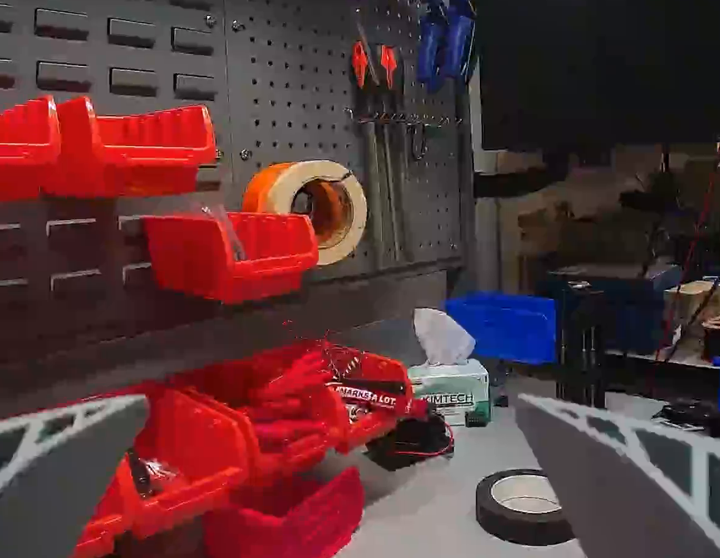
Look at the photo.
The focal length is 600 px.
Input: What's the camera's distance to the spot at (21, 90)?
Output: Maybe 50.2 cm.
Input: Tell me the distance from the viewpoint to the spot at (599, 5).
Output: 72.1 cm, roughly.
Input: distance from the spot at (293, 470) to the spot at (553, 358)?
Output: I'd say 44.9 cm.
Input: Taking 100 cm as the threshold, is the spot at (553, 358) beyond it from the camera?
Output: Nope
